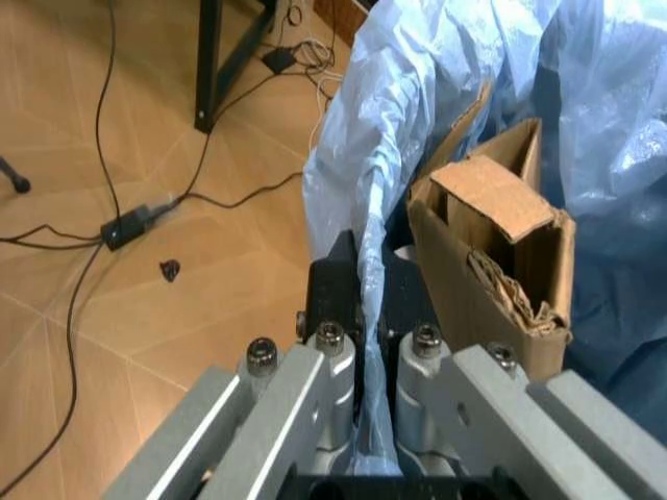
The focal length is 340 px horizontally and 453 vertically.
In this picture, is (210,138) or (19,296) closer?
(19,296)

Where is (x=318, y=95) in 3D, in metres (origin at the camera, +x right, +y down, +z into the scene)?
(-0.059, -0.548, 1.565)

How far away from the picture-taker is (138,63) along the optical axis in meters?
1.25

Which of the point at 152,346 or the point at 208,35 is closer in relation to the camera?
the point at 152,346

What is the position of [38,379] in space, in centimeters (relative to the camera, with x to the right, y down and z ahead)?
(-62.0, 20.2, 70.6)

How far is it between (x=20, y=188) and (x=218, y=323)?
1.891ft

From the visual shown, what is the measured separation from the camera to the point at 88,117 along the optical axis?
3.484ft

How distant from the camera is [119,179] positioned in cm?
99.5

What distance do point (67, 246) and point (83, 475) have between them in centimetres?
43.5

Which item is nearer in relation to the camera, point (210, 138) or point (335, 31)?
point (210, 138)

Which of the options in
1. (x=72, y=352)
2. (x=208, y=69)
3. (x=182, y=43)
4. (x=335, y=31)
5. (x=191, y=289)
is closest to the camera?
(x=72, y=352)

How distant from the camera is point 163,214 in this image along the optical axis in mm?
990

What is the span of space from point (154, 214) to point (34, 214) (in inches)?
11.05

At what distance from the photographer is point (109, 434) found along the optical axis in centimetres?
70.6

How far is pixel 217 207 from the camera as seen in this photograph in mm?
1072

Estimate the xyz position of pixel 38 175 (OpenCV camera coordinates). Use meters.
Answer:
(-0.806, -0.158, 0.917)

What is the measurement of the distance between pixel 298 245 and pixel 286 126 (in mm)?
460

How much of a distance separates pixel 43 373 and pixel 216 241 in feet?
1.51

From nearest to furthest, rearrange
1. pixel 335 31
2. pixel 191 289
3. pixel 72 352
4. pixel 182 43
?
pixel 72 352 → pixel 191 289 → pixel 182 43 → pixel 335 31

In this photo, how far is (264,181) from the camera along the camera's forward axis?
1.19 meters

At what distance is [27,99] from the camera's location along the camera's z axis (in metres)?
1.02

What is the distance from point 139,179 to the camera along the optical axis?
1019 millimetres

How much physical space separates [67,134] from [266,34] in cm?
94.4
